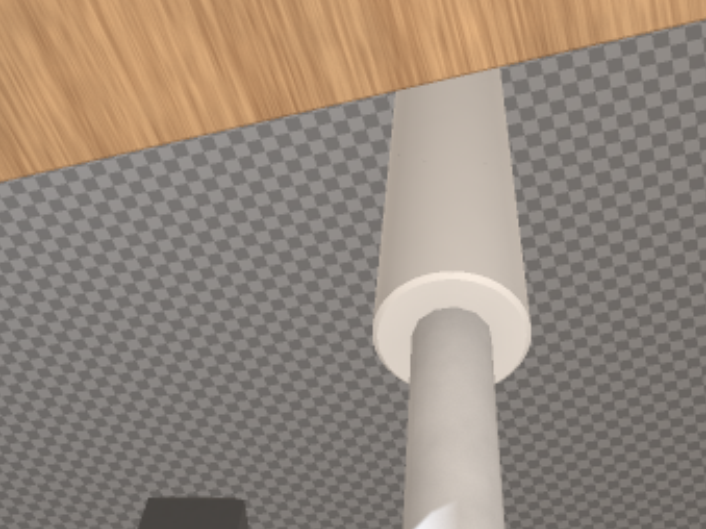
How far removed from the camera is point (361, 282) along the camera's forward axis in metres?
1.729

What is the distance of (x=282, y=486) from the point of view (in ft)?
6.783

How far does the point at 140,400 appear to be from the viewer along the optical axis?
1948 mm

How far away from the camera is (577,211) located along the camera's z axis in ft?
5.255

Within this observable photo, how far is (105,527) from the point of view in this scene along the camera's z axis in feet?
7.176
